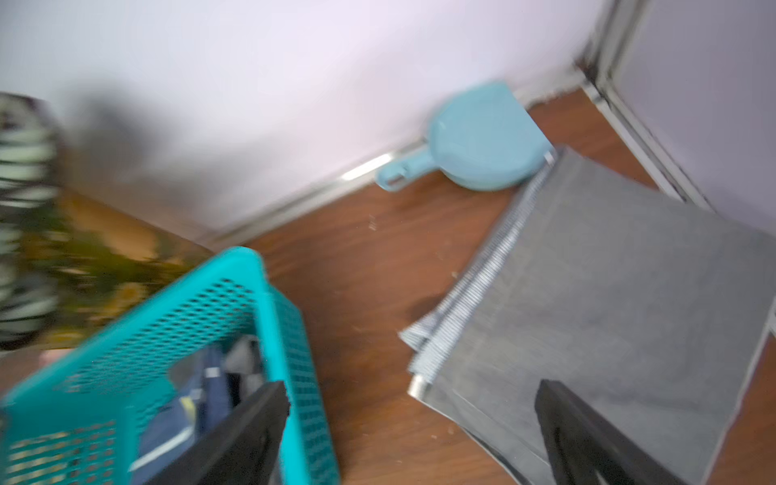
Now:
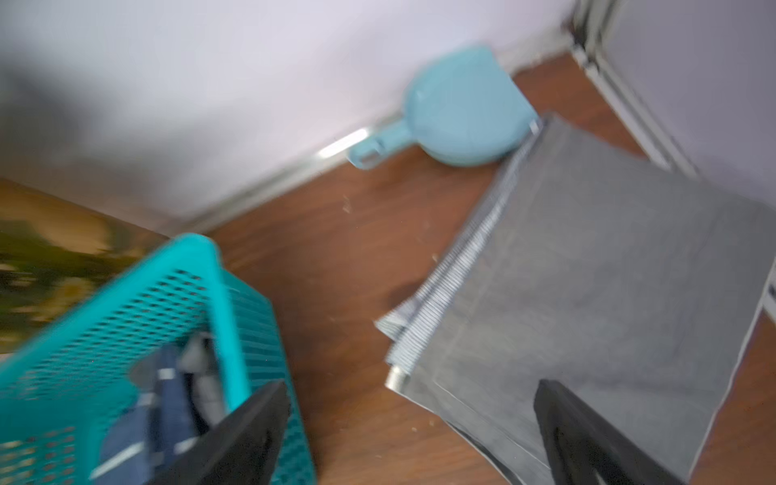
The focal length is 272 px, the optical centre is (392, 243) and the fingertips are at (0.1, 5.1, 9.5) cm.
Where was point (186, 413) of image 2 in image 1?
[228, 408]
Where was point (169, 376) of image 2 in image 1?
[214, 374]
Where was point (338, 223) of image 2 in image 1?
[364, 239]
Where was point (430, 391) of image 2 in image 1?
[450, 400]
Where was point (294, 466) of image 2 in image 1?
[319, 467]
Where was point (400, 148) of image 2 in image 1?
[423, 172]
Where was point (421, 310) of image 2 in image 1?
[442, 323]
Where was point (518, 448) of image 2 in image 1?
[534, 457]
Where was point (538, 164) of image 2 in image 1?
[552, 191]
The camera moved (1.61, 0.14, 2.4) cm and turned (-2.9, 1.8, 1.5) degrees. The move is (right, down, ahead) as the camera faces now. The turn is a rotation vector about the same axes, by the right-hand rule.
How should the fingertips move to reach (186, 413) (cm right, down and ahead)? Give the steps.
In image 1: (228, 408)
Lens distortion: small
Without the rotation = (228, 408) rotated by (2.9, -1.8, -1.5) degrees = (225, 397)
Parallax in x = 225 − 186 = 39 px
Pixels from centre = 225 − 392 = -167 px
Depth = (focal length × move right − pixels from centre × move ahead) ÷ parallax = (272 × 1.61 − (-167) × 2.4) ÷ 39 = (437.92 − (-400.8)) ÷ 39 = 838.72 ÷ 39 = 21.5 cm
Right of the camera ≈ -16.4 cm
Down from the camera ≈ 12.6 cm
From the fingertips = (right, down, depth) − fingertips = (-16.4, 12.6, 21.5) − (0.1, 5.1, 9.5) = (-16.5, 7.5, 12.0) cm
Would the fingertips close on that exact spot? no
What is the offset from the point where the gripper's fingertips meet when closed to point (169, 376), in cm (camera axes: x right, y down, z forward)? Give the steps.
In image 1: (214, 374)
Lens distortion: small
Without the rotation = (214, 374) rotated by (2.9, -1.8, -1.5) degrees = (209, 365)
Parallax in x = 209 − 169 = 40 px
Pixels from centre = 209 − 392 = -183 px
Depth = (focal length × move right − pixels from centre × move ahead) ÷ parallax = (272 × 1.61 − (-183) × 2.4) ÷ 40 = (437.92 − (-439.2)) ÷ 40 = 877.12 ÷ 40 = 21.9 cm
Right of the camera ≈ -18.1 cm
Down from the camera ≈ 10.0 cm
From the fingertips = (right, down, depth) − fingertips = (-18.1, 10.0, 21.9) − (0.1, 5.1, 9.5) = (-18.2, 4.9, 12.4) cm
Would the fingertips close on that exact spot? no
